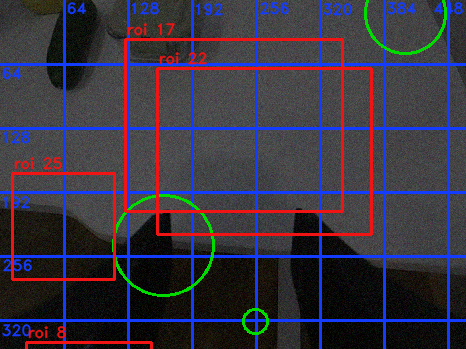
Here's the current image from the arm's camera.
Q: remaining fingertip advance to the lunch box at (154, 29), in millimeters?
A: 350
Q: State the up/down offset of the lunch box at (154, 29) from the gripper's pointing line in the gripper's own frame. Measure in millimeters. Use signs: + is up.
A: 40
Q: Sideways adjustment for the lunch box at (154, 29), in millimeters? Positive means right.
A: -83
